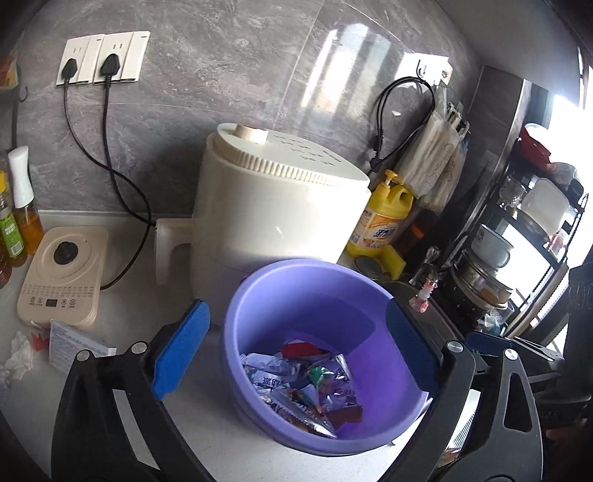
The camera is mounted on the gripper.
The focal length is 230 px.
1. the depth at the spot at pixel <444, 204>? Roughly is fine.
0.56 metres
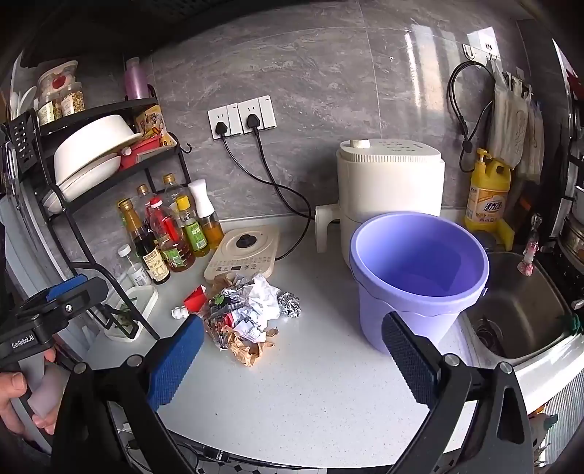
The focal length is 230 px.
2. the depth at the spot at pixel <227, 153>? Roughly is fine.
0.55 metres
